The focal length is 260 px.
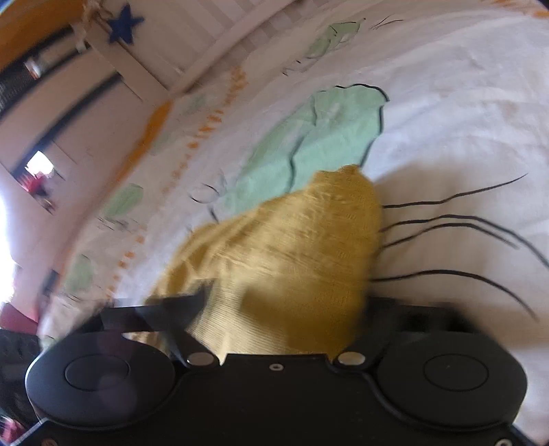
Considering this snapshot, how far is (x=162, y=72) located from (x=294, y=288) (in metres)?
1.329

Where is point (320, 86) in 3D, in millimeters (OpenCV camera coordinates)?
(65, -212, 347)

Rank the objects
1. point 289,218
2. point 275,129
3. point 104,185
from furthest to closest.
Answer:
point 104,185
point 275,129
point 289,218

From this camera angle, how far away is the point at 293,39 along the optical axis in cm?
67.6

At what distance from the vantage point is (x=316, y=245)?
10.4cm

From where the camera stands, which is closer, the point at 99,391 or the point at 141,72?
the point at 99,391

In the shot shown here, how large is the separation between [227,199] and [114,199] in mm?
550

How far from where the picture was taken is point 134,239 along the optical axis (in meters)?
0.532

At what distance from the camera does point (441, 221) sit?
0.113 m

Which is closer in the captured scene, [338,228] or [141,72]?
[338,228]

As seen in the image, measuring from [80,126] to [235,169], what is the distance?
938 mm

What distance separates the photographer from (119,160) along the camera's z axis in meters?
0.892

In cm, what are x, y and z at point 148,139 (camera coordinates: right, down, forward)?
(-53.3, -35.4, 91.7)

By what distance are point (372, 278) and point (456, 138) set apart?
0.107 meters

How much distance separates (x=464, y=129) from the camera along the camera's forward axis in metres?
0.127

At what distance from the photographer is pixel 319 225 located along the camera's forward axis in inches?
4.25

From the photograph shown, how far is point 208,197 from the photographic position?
0.368m

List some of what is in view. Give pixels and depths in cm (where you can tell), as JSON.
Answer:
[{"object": "sheet", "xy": [446, 120], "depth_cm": 14.1}, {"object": "white slatted bed rail", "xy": [192, 45], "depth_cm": 87.1}, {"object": "garment", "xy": [285, 247]}]
